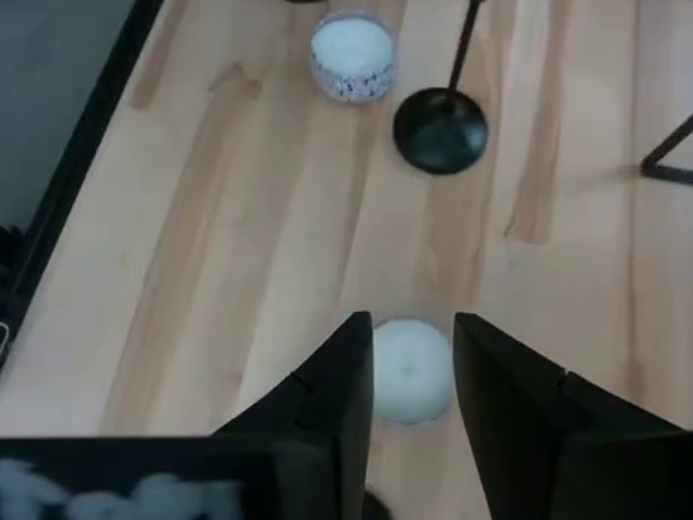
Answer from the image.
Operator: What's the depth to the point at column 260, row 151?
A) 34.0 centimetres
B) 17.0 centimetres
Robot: A
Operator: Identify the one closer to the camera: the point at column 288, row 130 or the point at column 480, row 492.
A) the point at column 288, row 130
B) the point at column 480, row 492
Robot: B
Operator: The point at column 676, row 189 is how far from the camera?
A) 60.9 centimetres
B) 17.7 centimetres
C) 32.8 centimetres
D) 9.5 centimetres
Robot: C
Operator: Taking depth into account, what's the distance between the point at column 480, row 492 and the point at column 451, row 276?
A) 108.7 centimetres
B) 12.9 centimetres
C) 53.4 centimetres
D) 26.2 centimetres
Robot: B
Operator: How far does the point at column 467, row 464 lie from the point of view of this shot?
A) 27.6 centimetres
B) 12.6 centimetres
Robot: A
